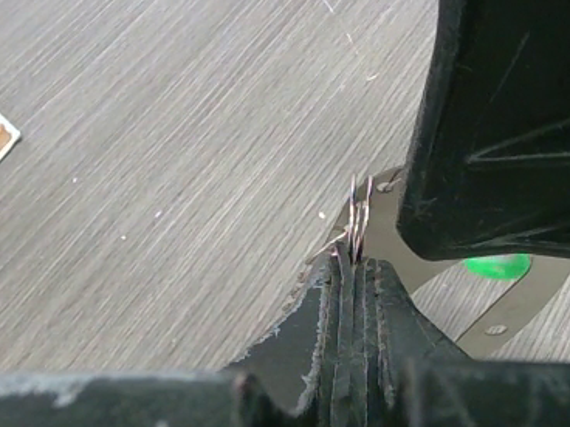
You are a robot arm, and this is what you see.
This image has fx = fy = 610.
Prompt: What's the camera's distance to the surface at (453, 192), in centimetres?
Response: 12 centimetres

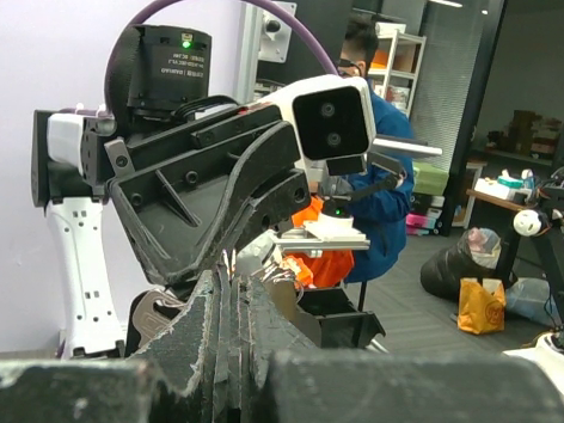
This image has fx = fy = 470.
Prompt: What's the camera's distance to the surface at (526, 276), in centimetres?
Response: 367 centimetres

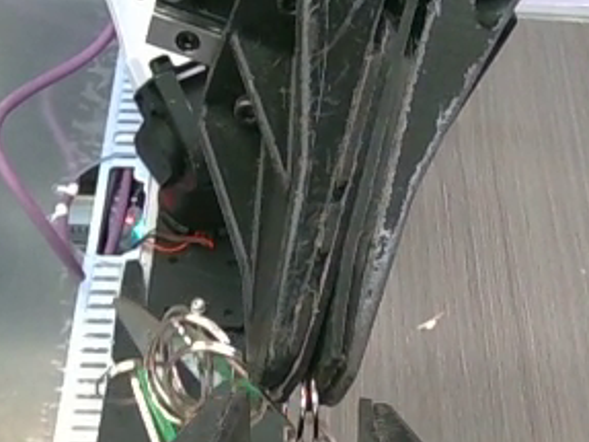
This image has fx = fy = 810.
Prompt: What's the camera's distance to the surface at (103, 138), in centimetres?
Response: 63 centimetres

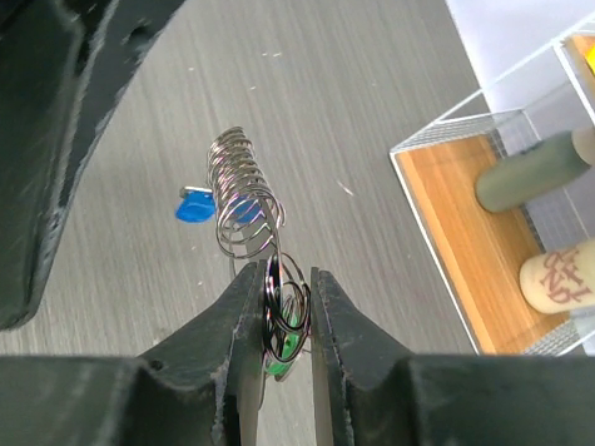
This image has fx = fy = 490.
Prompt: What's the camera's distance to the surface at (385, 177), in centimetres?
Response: 61 centimetres

